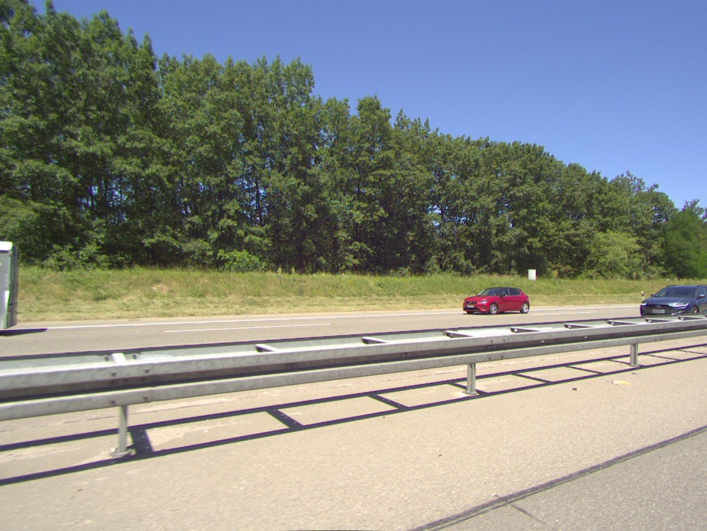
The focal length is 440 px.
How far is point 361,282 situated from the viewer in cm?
3049

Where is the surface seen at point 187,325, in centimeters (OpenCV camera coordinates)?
(-557, 194, 1435)

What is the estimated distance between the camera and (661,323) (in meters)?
7.64

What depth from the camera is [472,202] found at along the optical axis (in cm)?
5030

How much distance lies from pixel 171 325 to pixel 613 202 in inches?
2986

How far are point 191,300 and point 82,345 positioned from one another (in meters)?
13.5

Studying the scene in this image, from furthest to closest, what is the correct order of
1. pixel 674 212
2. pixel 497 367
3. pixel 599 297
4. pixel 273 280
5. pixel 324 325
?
1. pixel 674 212
2. pixel 599 297
3. pixel 273 280
4. pixel 324 325
5. pixel 497 367

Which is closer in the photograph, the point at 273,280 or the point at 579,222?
the point at 273,280

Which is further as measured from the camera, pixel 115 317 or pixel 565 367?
pixel 115 317

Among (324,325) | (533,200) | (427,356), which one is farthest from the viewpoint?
(533,200)

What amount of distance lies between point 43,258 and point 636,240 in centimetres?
8187

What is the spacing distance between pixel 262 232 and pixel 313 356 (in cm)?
3816

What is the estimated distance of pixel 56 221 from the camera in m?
28.3

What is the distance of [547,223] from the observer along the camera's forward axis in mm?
59796

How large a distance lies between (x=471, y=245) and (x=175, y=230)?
3401 centimetres

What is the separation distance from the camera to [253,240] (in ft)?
138

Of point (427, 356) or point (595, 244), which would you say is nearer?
point (427, 356)

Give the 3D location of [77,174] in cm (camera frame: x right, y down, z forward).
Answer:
(-2103, -664, 3228)

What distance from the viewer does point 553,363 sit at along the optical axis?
7.36 meters

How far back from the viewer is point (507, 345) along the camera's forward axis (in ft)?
17.9

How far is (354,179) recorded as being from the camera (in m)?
47.7

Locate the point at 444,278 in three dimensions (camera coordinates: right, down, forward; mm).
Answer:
(7178, 1040, 34790)

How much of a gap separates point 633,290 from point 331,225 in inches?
1283
